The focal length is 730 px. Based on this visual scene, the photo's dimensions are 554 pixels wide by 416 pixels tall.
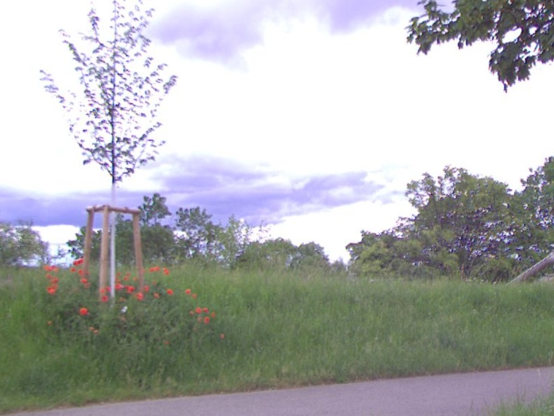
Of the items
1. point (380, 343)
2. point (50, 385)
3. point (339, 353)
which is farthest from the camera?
point (380, 343)

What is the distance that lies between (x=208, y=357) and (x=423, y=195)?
59.1 metres

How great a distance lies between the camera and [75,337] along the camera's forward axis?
905 centimetres

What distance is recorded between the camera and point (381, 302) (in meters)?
13.5

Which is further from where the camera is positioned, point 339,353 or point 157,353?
point 339,353

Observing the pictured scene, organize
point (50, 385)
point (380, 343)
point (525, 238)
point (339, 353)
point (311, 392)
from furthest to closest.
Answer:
point (525, 238), point (380, 343), point (339, 353), point (311, 392), point (50, 385)

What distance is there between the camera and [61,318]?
938 centimetres

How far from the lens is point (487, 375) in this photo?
10119 millimetres

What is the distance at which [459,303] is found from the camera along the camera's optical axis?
14.0 meters

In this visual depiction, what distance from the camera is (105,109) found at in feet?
33.2

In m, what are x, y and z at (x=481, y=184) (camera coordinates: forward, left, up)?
(66.65, -19.12, 2.18)

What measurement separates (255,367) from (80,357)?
204cm

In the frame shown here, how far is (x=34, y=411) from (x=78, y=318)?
6.92ft

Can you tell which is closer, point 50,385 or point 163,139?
point 50,385

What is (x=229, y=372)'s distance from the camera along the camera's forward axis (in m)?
9.03

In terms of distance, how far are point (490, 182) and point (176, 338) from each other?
60.3 meters

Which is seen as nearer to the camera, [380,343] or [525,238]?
[380,343]

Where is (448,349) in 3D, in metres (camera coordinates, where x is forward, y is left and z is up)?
(11.09, -2.71, -2.14)

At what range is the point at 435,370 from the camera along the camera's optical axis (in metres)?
10.4

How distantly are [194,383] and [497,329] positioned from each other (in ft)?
21.5

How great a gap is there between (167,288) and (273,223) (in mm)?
52027

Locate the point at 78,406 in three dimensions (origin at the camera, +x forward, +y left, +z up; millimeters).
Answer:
(7489, 1965, -1919)

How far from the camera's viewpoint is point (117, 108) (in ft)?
32.8
